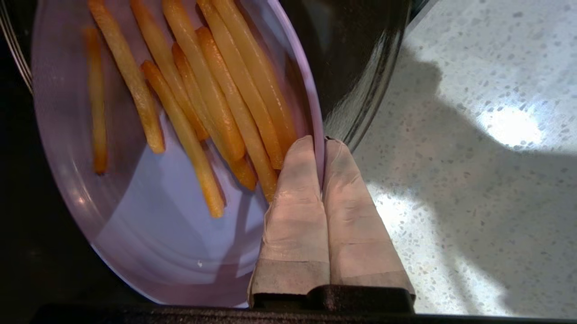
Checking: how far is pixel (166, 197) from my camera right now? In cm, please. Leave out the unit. 20.4
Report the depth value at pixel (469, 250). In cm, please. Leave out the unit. 20.2
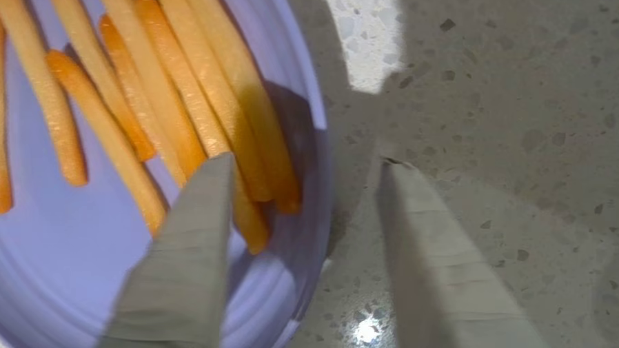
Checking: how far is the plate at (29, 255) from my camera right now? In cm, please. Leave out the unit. 19.8
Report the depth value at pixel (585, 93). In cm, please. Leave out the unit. 12.8
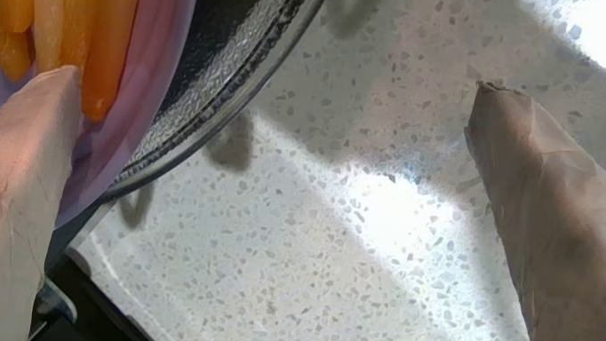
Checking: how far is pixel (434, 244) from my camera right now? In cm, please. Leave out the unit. 21.3
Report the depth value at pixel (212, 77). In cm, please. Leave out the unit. 13.5
